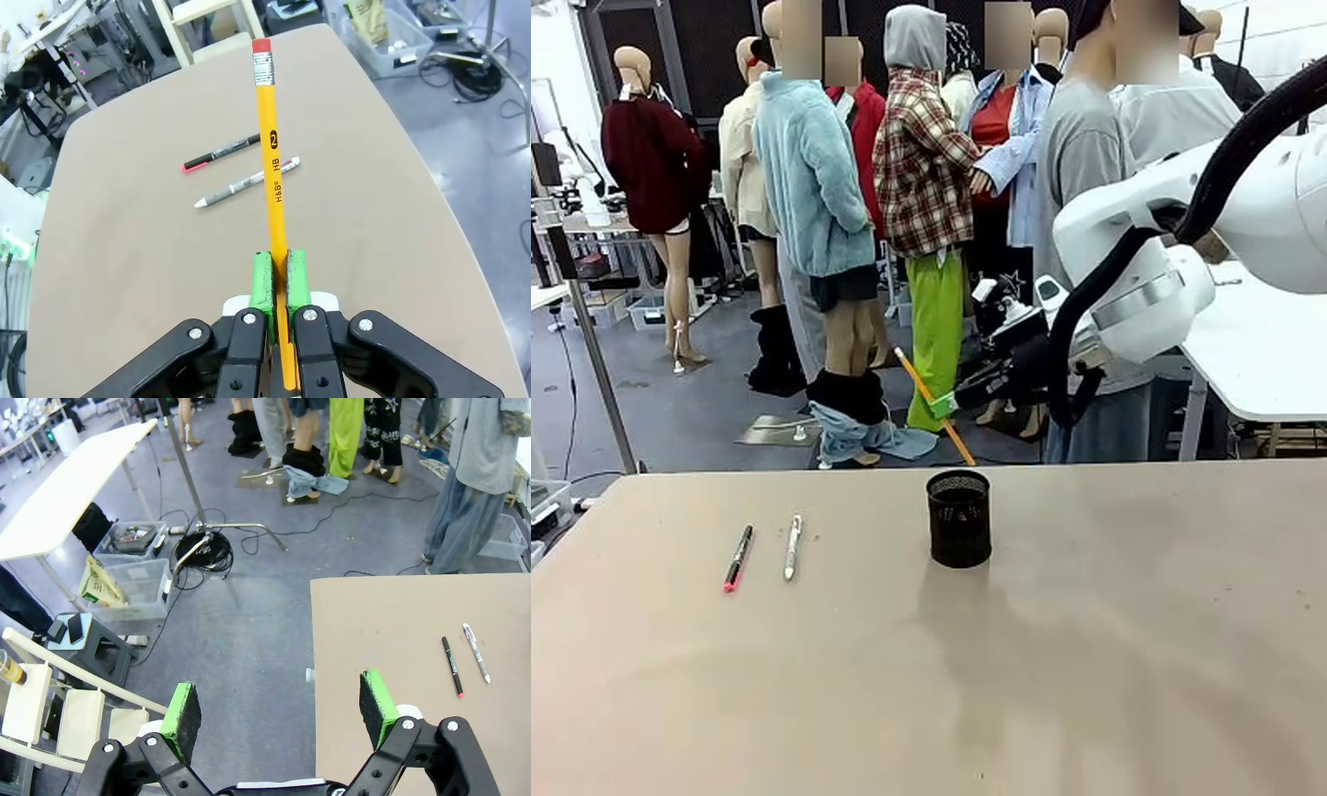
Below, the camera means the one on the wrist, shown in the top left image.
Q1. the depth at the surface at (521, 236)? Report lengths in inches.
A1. Approximately 42.0 in.

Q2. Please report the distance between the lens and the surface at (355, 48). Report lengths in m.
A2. Approximately 1.985 m.

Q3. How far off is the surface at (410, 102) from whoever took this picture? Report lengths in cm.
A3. Maybe 160.1 cm.

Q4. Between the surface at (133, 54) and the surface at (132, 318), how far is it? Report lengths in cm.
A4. Looks like 241.1 cm.

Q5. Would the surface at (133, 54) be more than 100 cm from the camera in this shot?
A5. Yes.

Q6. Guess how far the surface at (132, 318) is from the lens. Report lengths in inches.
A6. Around 14.2 in.

